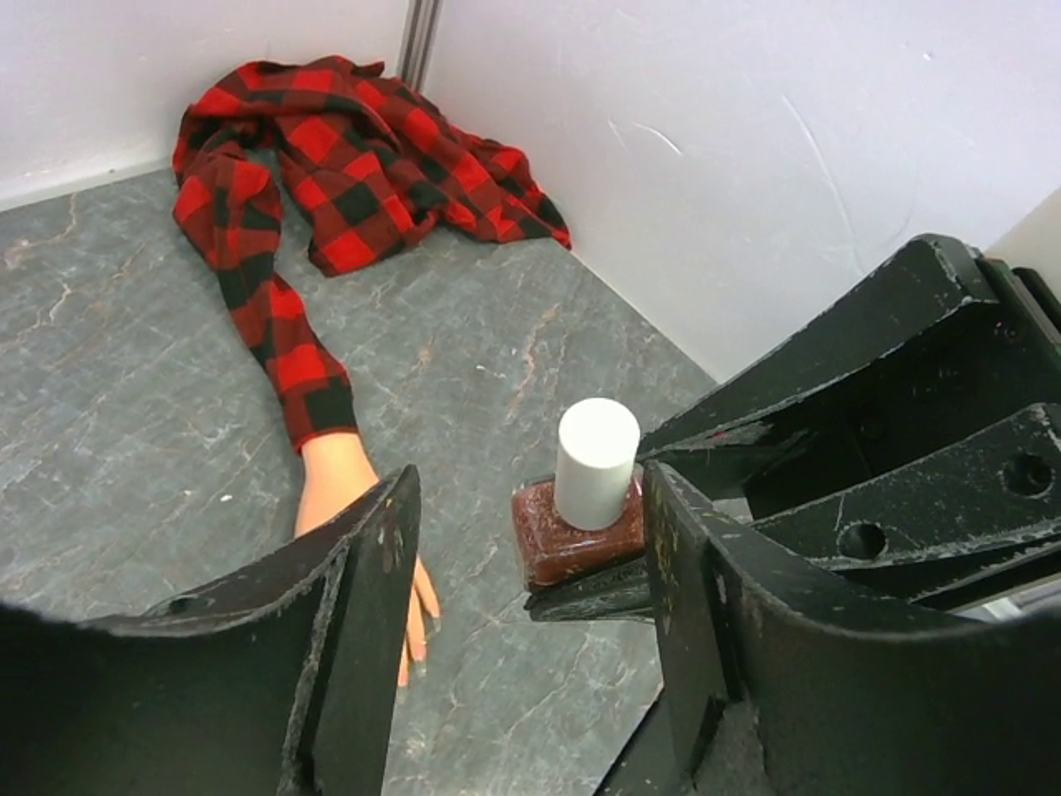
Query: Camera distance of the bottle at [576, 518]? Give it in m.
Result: The bottle at [576, 518] sits about 0.143 m away.
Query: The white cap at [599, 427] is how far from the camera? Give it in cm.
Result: About 12.5 cm from the camera.
